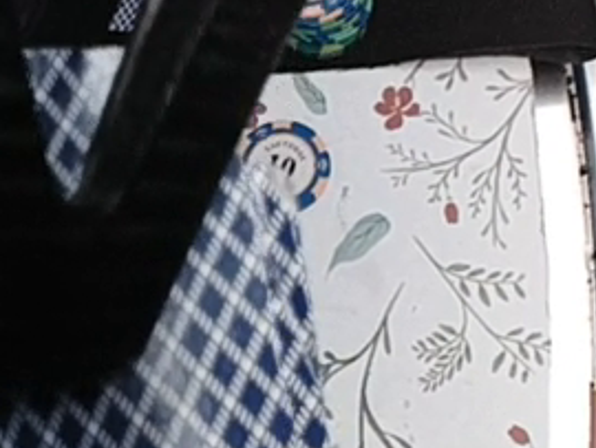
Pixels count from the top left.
How far away does the spot at column 387, row 144 sit from the point where this was shot? Report lengths in mm. A rough figure will do.
Answer: 300
So how far is the spot at column 409, row 440 from the spot at column 570, row 290? Report lengths in mm. A rough figure will do.
Answer: 89
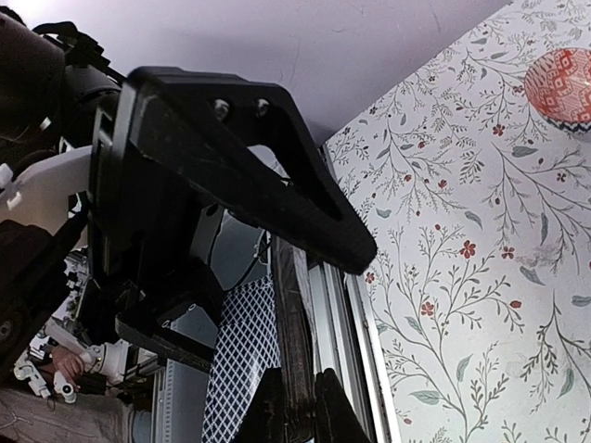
How far away does the spot at column 219, row 243 sit from the point where this was shot? Report lengths in mm. A rough figure will do.
Answer: 731
So how far is the spot at column 219, row 243 from the spot at column 132, row 174? Report lengths in mm. A rough figure will do.
Answer: 651
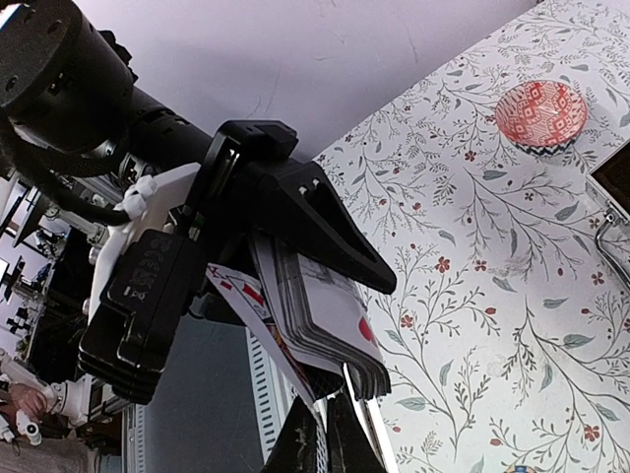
How far away does the spot at column 173, row 263 sit from the point where this was shot? Report lengths in mm. A rough figure will do.
Answer: 96
So how far is the spot at column 173, row 263 from the spot at column 210, row 245? Report lengths in mm. A rough figure will do.
Answer: 48
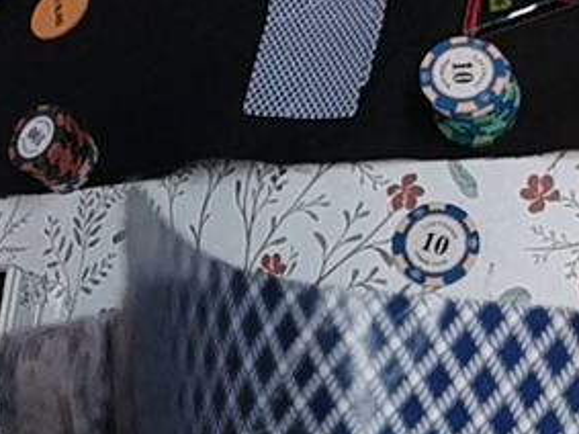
How far away does the spot at column 320, row 103 sit from the point where this was shot? Report lengths in mm. A rough figure will do.
Answer: 353
So how far is the spot at column 549, row 387 from the spot at column 436, row 199? Report lengths in mm. A rough figure will do.
Answer: 275
